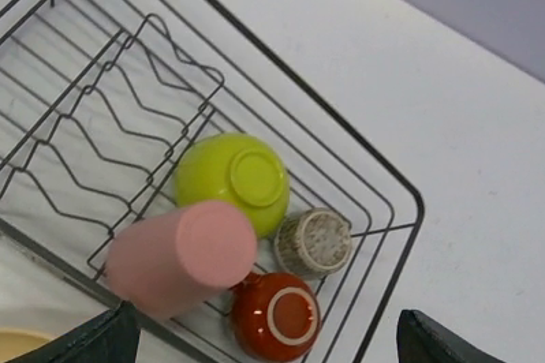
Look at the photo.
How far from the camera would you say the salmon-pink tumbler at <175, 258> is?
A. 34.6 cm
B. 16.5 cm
A.
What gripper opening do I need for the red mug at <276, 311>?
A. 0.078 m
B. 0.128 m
A.
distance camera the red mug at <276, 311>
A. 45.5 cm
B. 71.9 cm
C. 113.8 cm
A.
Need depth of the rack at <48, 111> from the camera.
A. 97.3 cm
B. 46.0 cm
B.
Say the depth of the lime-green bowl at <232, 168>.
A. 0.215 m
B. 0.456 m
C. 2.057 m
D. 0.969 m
B.
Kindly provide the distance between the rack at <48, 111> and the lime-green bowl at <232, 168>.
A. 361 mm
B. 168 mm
B.
